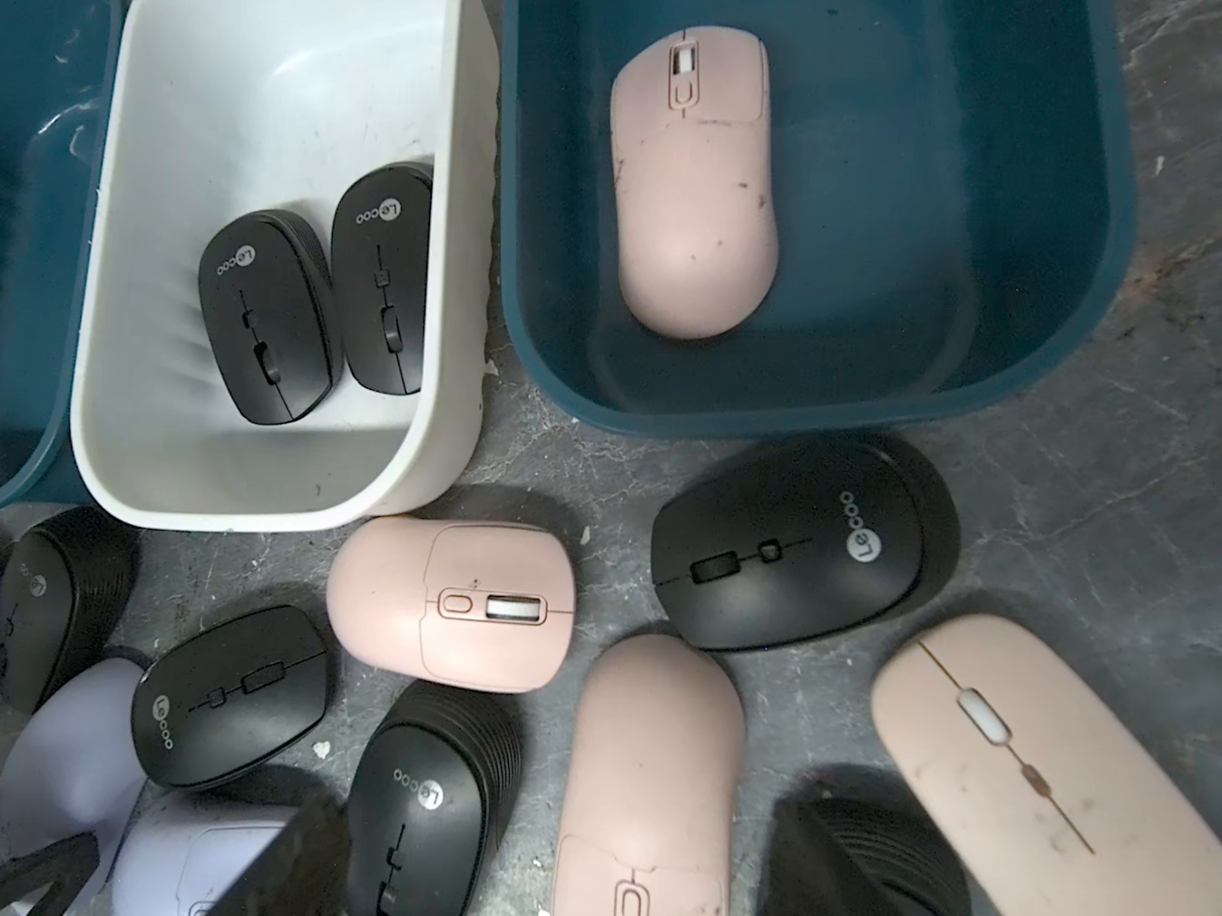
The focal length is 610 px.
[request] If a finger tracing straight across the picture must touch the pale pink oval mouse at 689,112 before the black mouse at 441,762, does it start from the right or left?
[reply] right
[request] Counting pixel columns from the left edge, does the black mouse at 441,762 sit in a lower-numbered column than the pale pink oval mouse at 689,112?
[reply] yes
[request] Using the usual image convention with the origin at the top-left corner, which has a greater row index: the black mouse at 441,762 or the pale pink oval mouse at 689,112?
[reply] the black mouse
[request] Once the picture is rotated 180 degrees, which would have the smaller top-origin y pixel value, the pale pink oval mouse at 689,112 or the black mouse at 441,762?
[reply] the black mouse
